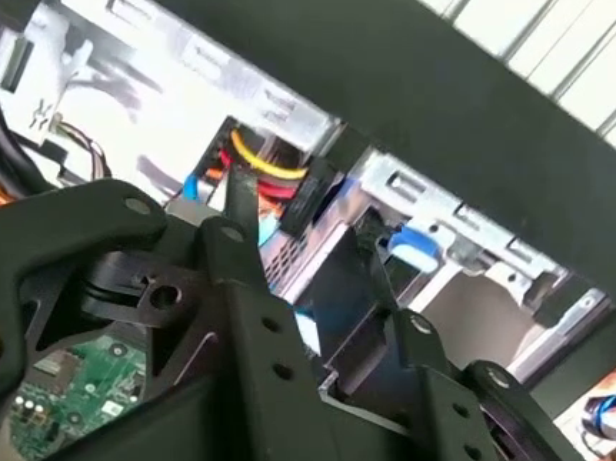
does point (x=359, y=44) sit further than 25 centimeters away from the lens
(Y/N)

N

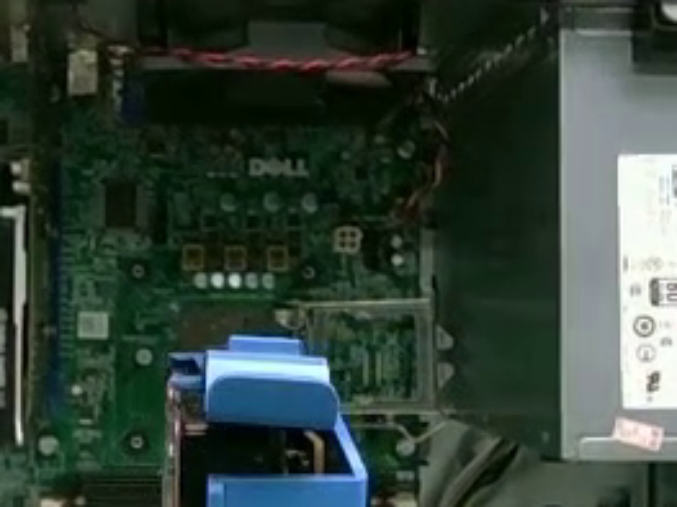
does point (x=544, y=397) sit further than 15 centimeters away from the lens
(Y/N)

Y

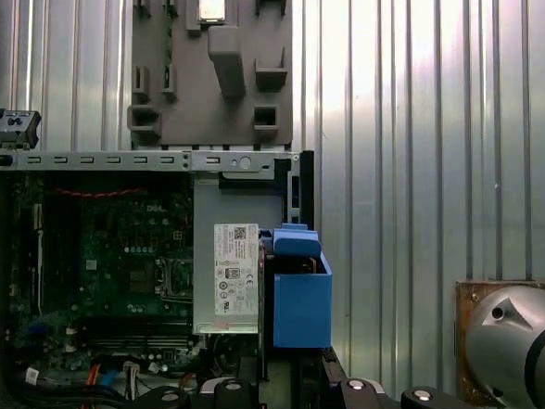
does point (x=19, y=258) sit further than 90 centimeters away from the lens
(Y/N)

N

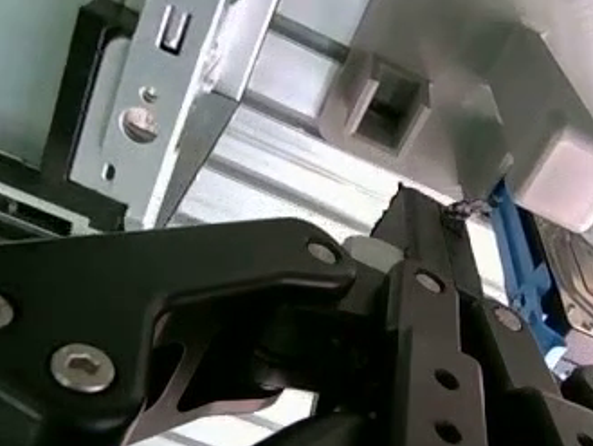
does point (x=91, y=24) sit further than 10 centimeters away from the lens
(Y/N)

Y

